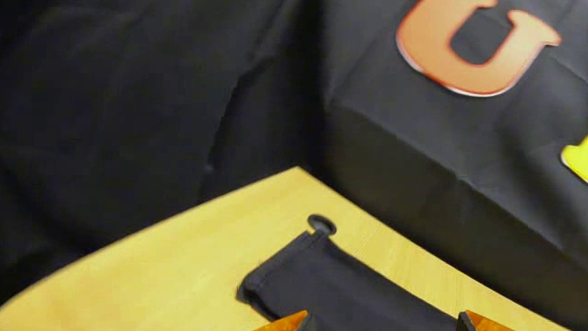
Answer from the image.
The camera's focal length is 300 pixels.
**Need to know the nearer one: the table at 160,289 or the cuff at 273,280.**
the table

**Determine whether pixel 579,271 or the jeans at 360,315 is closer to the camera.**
the jeans at 360,315

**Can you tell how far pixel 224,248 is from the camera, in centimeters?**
about 32.9 cm

